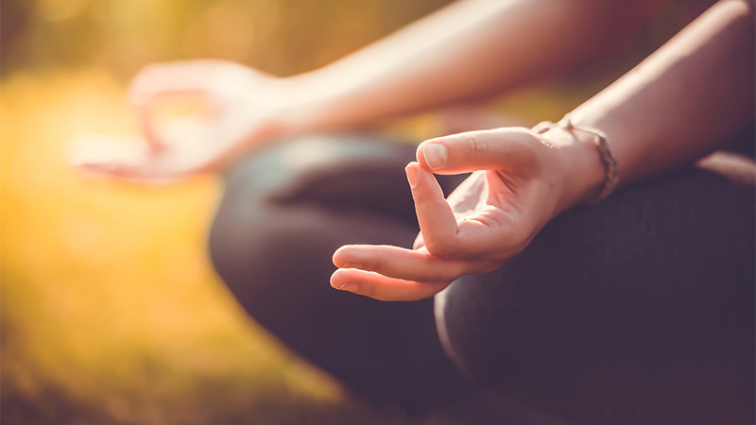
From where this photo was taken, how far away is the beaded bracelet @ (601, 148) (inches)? 15.6 inches.
